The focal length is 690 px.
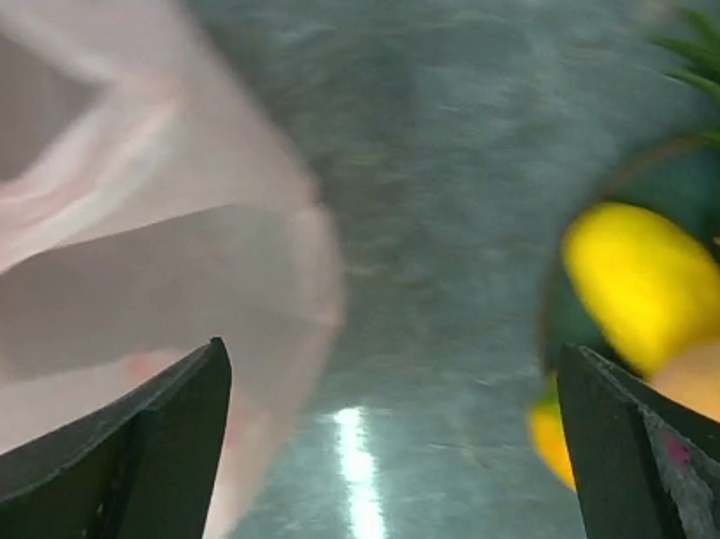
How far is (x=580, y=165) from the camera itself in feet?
1.234

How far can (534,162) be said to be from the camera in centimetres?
38.3

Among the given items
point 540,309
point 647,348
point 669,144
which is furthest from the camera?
point 540,309

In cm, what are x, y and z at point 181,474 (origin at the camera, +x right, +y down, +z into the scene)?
(-3.0, 3.5, 11.9)

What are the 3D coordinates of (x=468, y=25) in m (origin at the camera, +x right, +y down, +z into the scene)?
(0.062, -0.141, 0.391)

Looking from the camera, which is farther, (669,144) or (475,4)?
(475,4)

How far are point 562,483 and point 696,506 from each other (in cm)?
32.6

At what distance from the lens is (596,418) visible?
0.387ft

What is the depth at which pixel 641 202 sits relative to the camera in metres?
0.347

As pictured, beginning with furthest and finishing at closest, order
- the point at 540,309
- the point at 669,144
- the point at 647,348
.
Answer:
the point at 540,309 → the point at 669,144 → the point at 647,348

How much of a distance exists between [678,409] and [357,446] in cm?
32.9

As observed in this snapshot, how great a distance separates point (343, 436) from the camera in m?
0.418

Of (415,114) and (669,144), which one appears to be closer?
(669,144)

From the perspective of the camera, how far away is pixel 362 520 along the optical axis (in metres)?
0.416

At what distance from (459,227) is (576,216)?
2.62 inches

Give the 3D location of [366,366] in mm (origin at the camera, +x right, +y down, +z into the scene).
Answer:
(4, 58, 413)

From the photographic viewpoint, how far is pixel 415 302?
40.4cm

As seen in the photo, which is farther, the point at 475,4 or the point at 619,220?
the point at 475,4

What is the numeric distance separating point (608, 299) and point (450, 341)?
4.25 inches

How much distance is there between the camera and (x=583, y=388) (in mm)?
127

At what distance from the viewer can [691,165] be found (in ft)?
1.118

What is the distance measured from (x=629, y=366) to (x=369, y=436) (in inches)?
6.34
